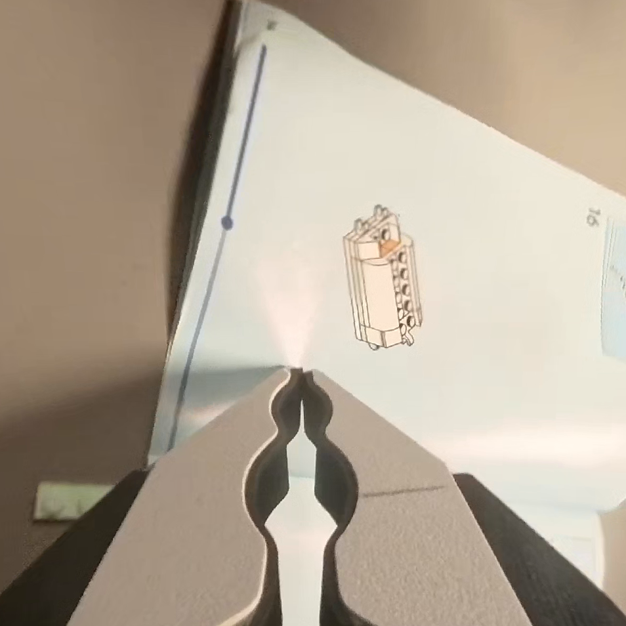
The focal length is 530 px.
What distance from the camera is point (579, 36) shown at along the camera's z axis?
22.1cm

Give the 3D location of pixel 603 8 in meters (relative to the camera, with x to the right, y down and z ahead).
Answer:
(0.107, -0.107, 0.228)

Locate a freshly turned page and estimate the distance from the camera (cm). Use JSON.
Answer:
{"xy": [410, 283], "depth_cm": 17.3}

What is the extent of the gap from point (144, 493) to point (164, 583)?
2.1 centimetres

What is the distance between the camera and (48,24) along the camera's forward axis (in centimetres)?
14.3

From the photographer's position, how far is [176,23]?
0.156 m

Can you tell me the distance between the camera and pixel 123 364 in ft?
0.444

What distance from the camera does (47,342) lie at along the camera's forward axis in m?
0.129

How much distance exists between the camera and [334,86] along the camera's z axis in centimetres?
17.3

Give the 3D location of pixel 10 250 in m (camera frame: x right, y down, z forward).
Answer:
(-0.073, -0.012, 0.130)

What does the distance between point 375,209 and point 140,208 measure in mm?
69

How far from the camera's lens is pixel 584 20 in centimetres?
22.3

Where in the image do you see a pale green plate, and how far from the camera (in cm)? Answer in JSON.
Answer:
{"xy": [65, 501], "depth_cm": 12.4}

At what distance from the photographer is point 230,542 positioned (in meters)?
0.076
